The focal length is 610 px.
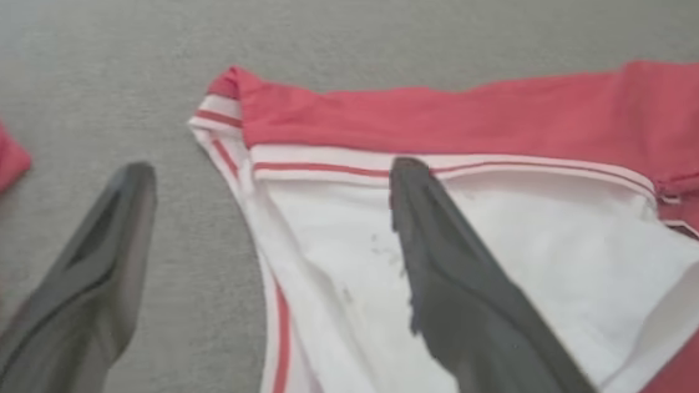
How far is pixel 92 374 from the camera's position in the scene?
0.076 m

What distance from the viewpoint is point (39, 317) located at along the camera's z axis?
7.2cm

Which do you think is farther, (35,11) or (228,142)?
(35,11)

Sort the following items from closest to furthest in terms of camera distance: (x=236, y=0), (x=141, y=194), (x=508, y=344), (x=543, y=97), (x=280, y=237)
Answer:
(x=508, y=344), (x=141, y=194), (x=280, y=237), (x=543, y=97), (x=236, y=0)

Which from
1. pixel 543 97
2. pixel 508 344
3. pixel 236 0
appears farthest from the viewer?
pixel 236 0

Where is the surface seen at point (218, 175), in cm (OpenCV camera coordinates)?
(-5.6, -0.9, 25.7)

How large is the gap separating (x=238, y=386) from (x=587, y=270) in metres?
0.131

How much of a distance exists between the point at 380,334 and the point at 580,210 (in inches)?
3.94

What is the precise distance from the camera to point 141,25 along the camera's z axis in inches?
12.89

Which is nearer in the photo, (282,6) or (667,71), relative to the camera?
(667,71)

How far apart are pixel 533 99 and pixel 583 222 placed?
0.073m

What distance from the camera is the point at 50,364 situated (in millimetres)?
68

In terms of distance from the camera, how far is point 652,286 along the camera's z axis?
0.701ft

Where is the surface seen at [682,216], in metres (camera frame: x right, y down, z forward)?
(0.140, 0.007, 0.278)

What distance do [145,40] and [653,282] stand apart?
25.9 centimetres

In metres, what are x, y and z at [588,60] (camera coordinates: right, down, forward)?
(0.136, -0.079, 0.362)

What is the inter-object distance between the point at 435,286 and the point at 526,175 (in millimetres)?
189

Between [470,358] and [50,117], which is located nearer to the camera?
[470,358]

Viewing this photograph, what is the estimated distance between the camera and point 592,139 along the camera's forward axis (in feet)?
0.891

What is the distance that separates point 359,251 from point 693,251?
0.108 m

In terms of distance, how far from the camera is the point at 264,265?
23.0 cm

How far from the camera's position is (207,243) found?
23.3cm

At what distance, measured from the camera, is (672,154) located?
0.928ft
